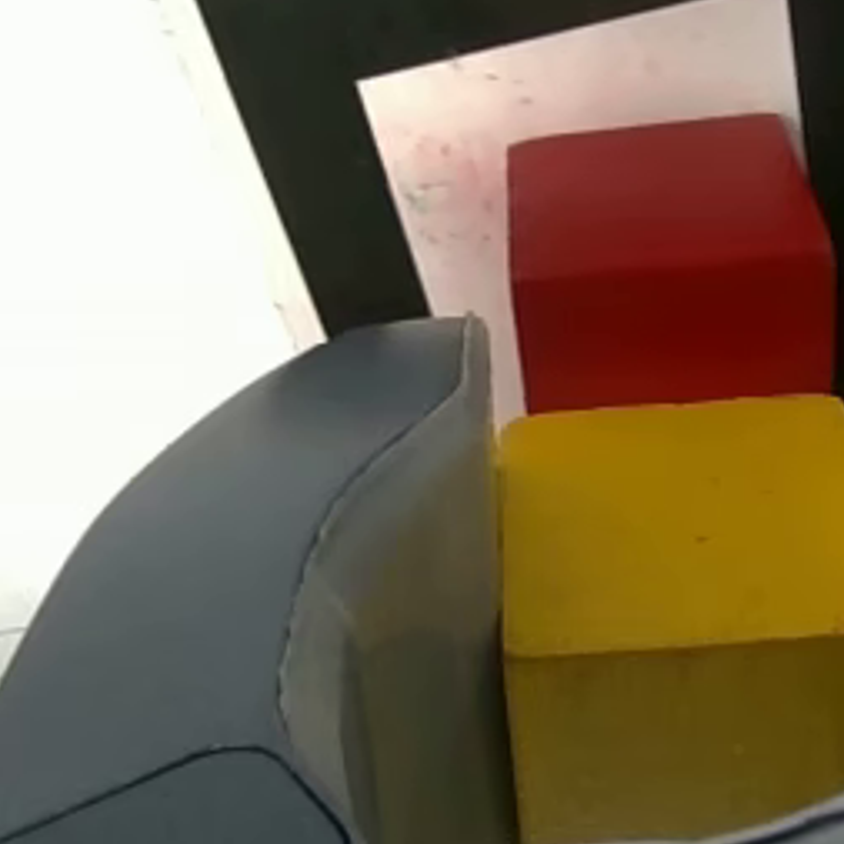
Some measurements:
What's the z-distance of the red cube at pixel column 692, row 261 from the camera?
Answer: Seen from the camera, the red cube at pixel column 692, row 261 lies at a depth of 16.1 centimeters.
